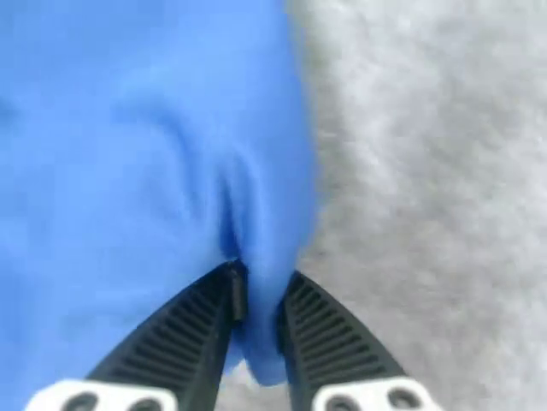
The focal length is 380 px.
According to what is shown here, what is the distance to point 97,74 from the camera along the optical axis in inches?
5.04

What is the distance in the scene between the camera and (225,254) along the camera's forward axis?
135 millimetres

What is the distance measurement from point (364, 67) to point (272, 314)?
0.094 meters

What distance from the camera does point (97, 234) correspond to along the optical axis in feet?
0.445

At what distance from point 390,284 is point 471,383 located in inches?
2.60

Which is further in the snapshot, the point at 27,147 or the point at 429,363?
the point at 429,363

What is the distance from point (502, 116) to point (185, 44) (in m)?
0.124

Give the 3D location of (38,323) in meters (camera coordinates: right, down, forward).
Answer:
(-0.087, 0.042, 0.138)

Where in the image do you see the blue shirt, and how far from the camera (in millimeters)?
(145, 154), 133 millimeters

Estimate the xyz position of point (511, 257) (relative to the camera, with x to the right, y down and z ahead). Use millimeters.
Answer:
(99, 22, 167)

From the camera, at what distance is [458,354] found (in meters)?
0.173

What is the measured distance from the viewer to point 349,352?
0.088 meters

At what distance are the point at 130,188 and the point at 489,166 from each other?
0.139 metres

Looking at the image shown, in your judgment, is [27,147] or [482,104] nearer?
[27,147]

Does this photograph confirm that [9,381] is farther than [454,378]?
No

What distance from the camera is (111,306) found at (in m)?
0.139

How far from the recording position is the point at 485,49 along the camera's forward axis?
14.8cm

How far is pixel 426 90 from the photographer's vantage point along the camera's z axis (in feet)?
0.482
